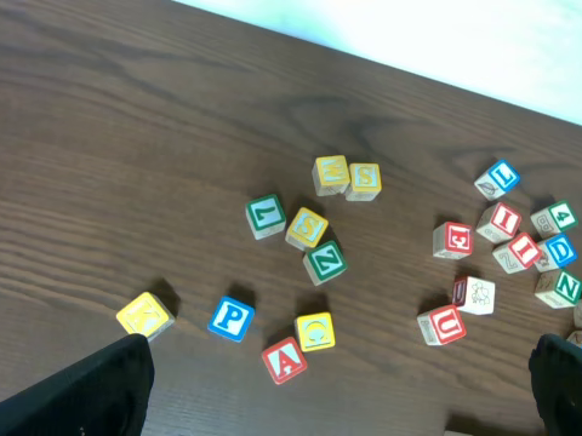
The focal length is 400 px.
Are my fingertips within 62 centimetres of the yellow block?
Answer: yes
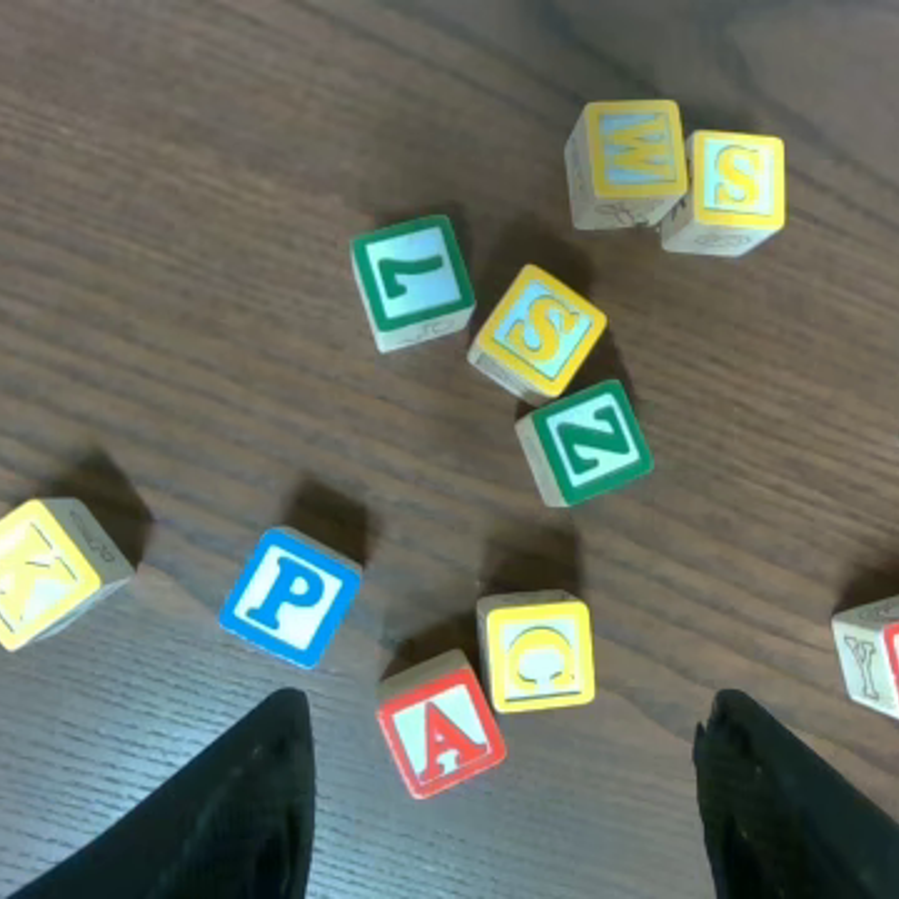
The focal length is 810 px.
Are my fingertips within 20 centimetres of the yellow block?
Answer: yes
